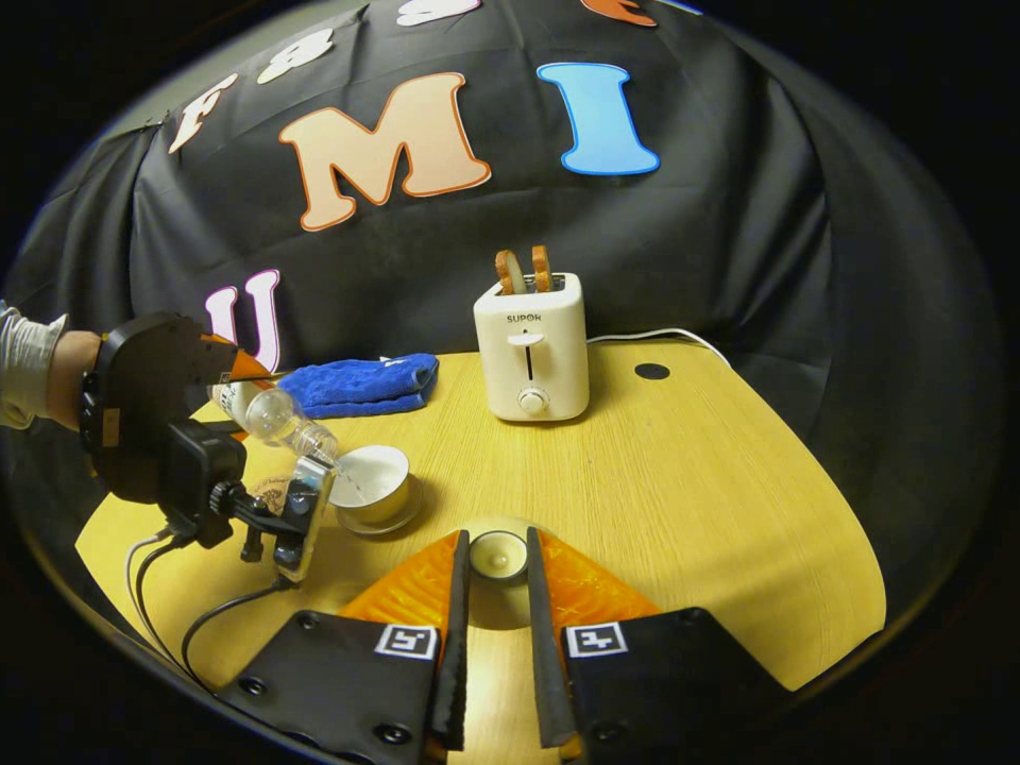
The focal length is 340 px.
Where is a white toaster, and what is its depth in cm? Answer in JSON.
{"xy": [529, 325], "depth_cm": 34.6}
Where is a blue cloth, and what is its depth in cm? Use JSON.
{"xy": [341, 389], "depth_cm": 52.9}
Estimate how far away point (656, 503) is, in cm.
26.7
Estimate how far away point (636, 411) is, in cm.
40.4
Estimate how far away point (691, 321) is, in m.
0.526
